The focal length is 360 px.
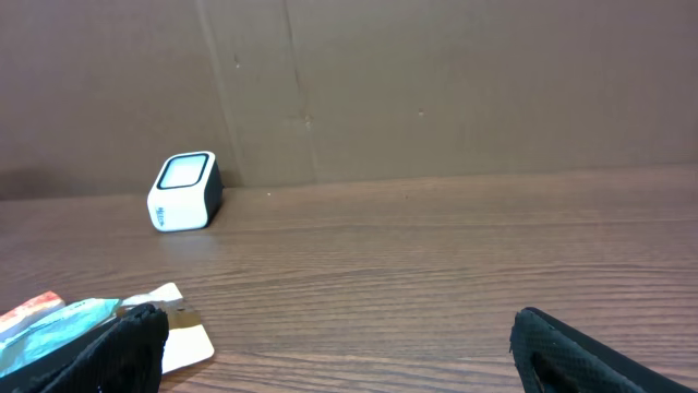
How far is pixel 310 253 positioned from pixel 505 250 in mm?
234

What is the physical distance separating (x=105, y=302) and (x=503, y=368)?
1.192ft

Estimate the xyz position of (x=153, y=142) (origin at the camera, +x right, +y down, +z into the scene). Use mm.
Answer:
(-370, -101, 677)

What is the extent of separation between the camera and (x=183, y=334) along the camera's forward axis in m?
0.330

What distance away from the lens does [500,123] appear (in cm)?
56.2

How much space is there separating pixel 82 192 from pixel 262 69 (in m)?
0.511

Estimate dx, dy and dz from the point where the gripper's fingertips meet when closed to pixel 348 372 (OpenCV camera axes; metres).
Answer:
(0.002, 0.111, 0.195)

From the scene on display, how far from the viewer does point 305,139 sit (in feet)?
2.046

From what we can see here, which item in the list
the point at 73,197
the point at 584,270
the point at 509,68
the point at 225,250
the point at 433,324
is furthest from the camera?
the point at 73,197

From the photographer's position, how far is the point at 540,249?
1.317ft

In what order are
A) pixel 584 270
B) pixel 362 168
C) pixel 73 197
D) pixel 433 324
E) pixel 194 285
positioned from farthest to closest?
1. pixel 73 197
2. pixel 362 168
3. pixel 194 285
4. pixel 584 270
5. pixel 433 324

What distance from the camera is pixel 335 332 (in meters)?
0.330

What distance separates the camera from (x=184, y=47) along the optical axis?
0.585 m

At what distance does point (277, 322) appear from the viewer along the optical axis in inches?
13.81

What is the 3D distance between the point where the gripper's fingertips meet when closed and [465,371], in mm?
231

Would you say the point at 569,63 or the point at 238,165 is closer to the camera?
the point at 569,63

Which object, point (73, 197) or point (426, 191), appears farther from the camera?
point (73, 197)

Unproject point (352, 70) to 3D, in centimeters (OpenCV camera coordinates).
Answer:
(1.1, -19.8, 56.1)

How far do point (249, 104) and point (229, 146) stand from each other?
0.093 meters

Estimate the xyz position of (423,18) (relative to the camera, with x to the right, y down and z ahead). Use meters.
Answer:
(0.114, -0.258, 0.514)

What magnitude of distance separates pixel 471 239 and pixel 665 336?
0.193m

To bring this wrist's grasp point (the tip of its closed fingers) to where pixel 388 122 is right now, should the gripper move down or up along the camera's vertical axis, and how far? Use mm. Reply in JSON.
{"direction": "up", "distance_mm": 155}

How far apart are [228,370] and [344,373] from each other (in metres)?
0.102

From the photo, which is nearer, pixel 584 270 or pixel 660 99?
pixel 584 270

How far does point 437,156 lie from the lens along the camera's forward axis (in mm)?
601

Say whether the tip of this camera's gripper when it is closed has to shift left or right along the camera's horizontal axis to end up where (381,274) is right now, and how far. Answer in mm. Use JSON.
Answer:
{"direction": "right", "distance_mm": 40}

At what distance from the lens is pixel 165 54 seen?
0.595m
